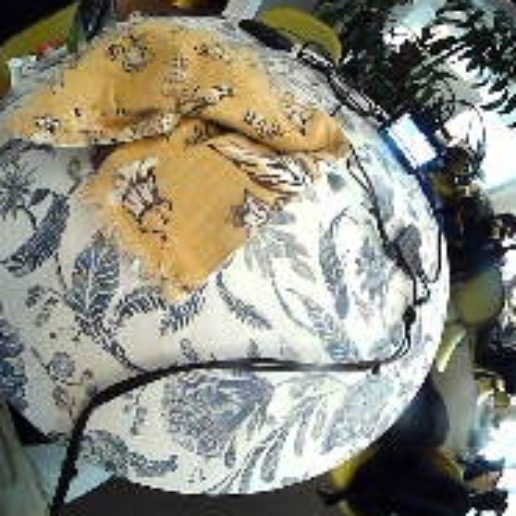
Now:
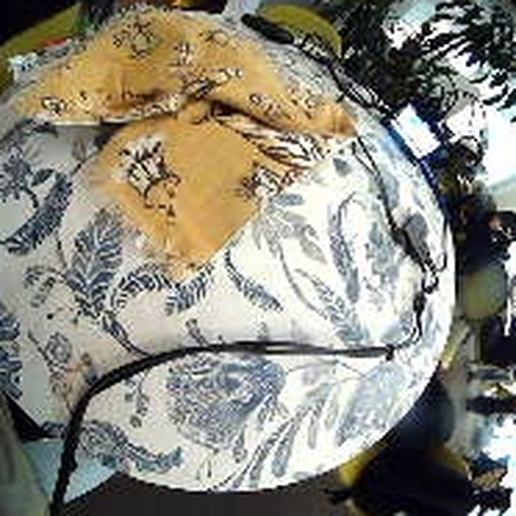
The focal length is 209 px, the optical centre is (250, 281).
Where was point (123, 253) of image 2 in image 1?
[120, 276]
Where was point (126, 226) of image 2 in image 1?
[122, 249]
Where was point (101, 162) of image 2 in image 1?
[96, 184]
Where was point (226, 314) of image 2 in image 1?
[217, 333]
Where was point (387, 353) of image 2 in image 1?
[373, 367]
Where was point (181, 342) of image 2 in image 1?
[176, 359]
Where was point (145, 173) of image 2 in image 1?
[140, 198]
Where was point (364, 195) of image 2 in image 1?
[357, 210]
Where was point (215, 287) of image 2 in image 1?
[207, 307]
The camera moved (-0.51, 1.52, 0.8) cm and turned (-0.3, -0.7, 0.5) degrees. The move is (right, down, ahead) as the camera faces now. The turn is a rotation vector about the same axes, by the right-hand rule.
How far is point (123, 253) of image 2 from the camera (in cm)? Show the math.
Same point in image 1: (120, 276)
Lens distortion: too large to triangulate
Depth ~ 12.8 cm
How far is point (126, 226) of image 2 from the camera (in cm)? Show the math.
Same point in image 1: (122, 249)
Lens distortion: too large to triangulate
Depth ~ 13.0 cm
